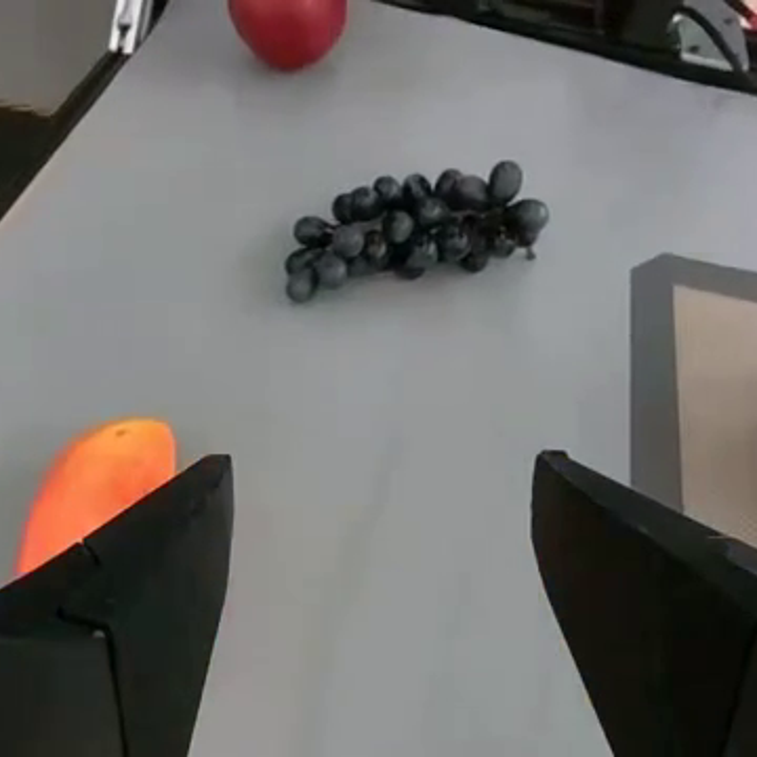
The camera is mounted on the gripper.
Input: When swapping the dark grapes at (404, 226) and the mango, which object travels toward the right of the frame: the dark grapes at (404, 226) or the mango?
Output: The mango
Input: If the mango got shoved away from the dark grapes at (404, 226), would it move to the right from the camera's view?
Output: No
